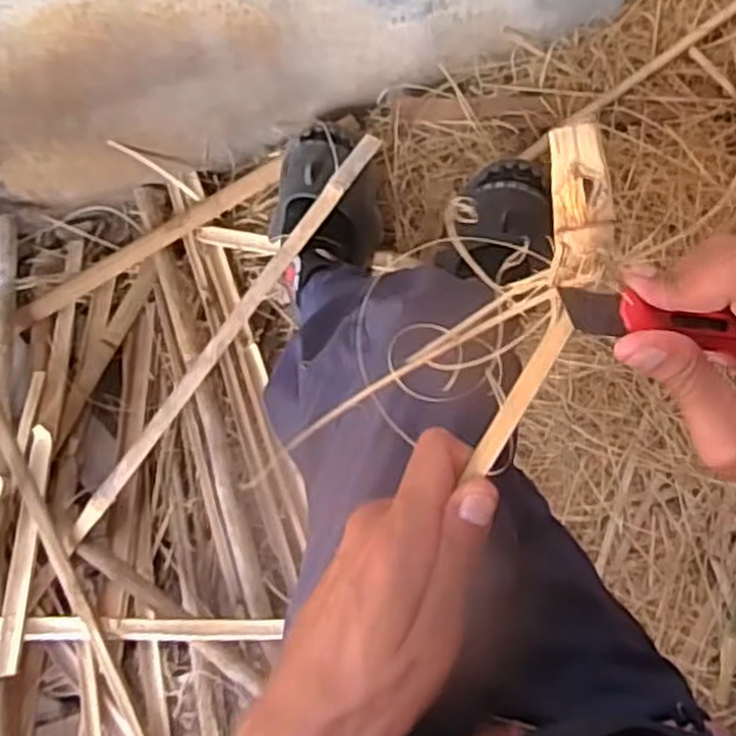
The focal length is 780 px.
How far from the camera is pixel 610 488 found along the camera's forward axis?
36.25 inches

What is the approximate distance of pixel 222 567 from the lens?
996 mm

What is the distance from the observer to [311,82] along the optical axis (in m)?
1.045

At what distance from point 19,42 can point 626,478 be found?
831mm

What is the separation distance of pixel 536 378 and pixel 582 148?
0.091 m

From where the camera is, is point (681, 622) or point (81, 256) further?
point (81, 256)

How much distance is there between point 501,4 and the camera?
993 millimetres

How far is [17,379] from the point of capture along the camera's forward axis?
1056mm

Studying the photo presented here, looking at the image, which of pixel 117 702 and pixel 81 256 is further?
pixel 81 256

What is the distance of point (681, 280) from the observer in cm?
27.8

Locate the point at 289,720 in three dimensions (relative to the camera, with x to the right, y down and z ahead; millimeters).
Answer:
(-28, 140, 328)

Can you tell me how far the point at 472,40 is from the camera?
1.043m

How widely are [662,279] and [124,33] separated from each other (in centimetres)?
79.7

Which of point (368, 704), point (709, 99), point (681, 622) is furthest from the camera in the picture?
point (709, 99)

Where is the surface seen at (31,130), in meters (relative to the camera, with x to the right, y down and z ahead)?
(-0.394, -0.291, 1.009)

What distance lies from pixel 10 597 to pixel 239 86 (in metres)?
0.653

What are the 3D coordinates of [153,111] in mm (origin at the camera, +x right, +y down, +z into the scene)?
(-261, -328, 1031)

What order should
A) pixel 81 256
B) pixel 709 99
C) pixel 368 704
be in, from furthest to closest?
pixel 81 256 → pixel 709 99 → pixel 368 704

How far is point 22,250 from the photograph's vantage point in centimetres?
115.9

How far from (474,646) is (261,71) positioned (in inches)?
29.67

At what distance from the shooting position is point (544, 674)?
1.799 feet

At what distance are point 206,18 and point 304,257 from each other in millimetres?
288
